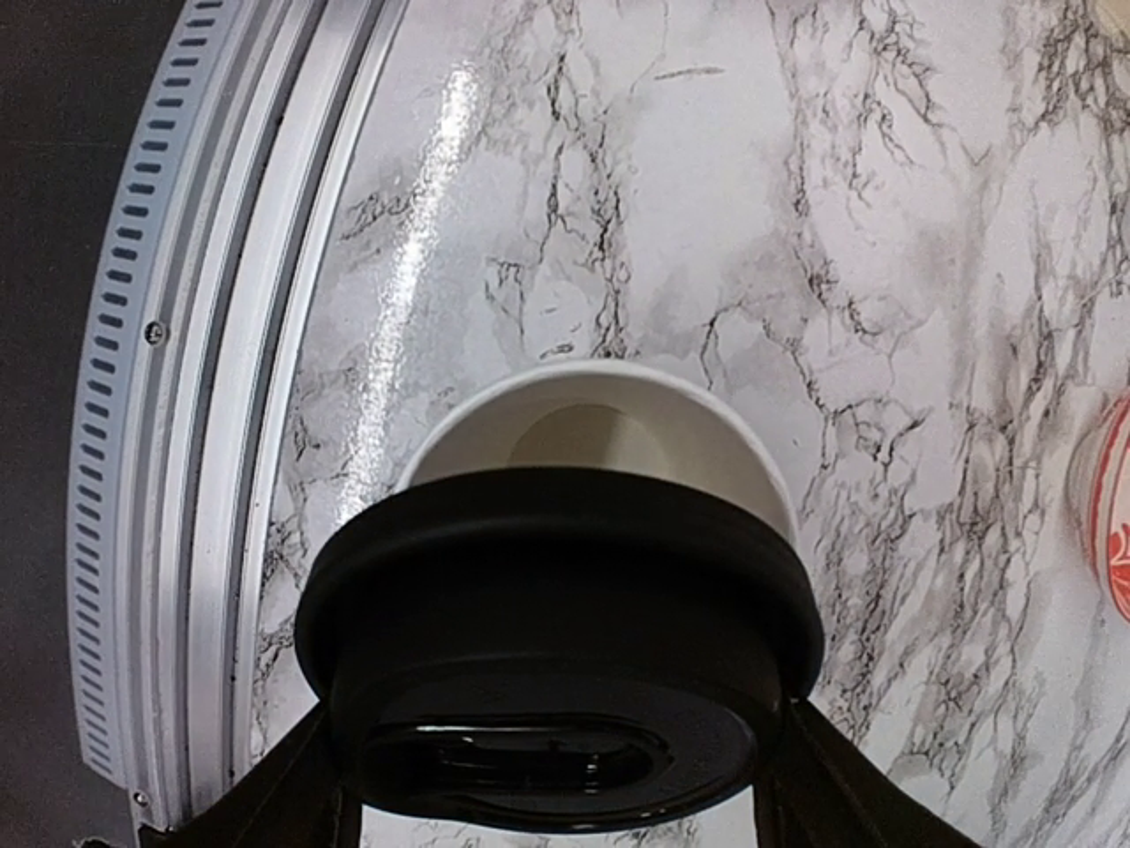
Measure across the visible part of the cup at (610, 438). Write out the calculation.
Actual span ~ 12.2 cm
Edges: (446, 416), (772, 461)
Apparent span = sqrt((772 - 446)**2 + (461 - 416)**2) = 329 px
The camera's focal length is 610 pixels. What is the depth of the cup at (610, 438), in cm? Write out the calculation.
Distance from the camera = focal length * actual span / apparent span = 610 * 12.2 / 329 = 22.6 cm
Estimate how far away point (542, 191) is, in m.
0.219
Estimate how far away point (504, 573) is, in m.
0.071
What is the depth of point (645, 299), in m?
0.220
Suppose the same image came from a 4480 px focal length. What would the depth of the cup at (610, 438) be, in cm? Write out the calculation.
Distance from the camera = focal length * actual span / apparent span = 4480 * 12.2 / 329 = 166.1 cm
